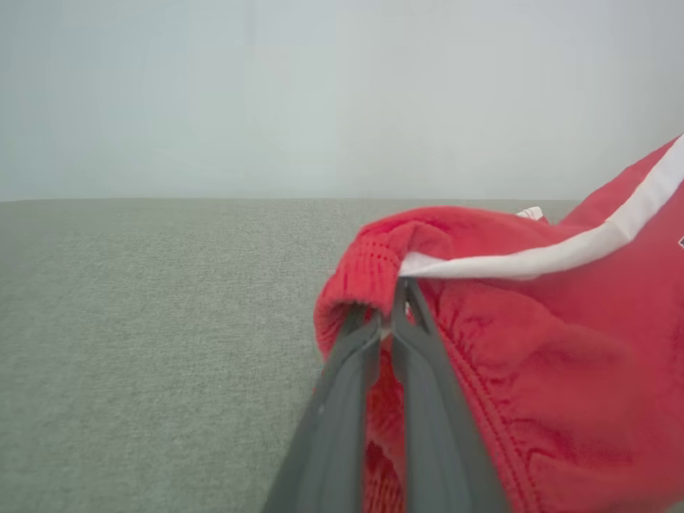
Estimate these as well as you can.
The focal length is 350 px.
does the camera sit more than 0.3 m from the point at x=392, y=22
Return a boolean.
true
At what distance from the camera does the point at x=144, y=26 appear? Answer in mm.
I'd say 424 mm.
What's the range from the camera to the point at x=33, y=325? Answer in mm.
I'd estimate 201 mm.
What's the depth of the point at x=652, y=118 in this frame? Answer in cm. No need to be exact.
Looks like 52 cm.
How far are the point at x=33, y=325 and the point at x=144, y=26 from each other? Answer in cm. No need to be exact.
Just about 38 cm.
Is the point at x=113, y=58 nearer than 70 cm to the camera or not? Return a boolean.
true
